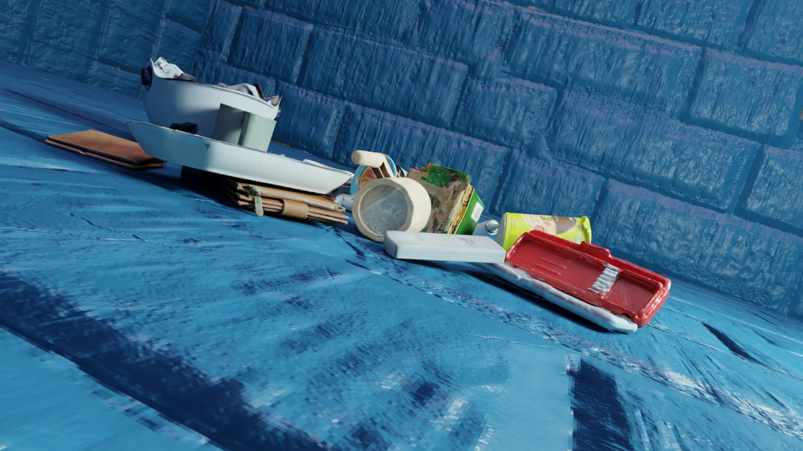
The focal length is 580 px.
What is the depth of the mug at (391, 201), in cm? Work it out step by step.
Opposite edges: (380, 153), (380, 242)
Physical size ≈ 11.5 cm
Apparent size = 242 - 153 = 89 px
Depth = focal length * physical size / apparent size = 580 * 11.5 / 89 = 74.9 cm
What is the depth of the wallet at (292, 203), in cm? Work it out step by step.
Opposite edges: (224, 191), (347, 216)
Physical size ≈ 14.7 cm
Apparent size = sqrt((347 - 224)^2 + (216 - 191)^2) = 126 px
Depth = focal length * physical size / apparent size = 580 * 14.7 / 126 = 67.7 cm
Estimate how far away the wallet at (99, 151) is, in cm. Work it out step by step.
Opposite edges: (52, 135), (162, 167)
Physical size ≈ 13.6 cm
Apparent size = sqrt((162 - 52)^2 + (167 - 135)^2) = 115 px
Depth = focal length * physical size / apparent size = 580 * 13.6 / 115 = 68.6 cm
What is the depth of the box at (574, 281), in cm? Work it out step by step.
Opposite edges: (514, 242), (657, 311)
Physical size ≈ 19.1 cm
Apparent size = sqrt((657 - 514)^2 + (311 - 242)^2) = 159 px
Depth = focal length * physical size / apparent size = 580 * 19.1 / 159 = 69.7 cm
